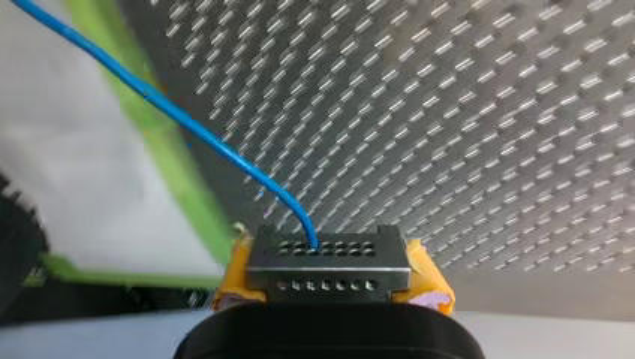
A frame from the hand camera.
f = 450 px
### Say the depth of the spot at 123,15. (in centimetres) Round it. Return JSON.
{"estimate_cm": 29}

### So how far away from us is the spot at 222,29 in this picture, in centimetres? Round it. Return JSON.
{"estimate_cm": 27}

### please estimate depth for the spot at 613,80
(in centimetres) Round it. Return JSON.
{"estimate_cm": 23}

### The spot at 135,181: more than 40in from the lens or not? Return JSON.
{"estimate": false}

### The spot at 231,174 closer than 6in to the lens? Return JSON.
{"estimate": false}

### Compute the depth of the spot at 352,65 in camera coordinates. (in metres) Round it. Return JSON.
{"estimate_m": 0.26}

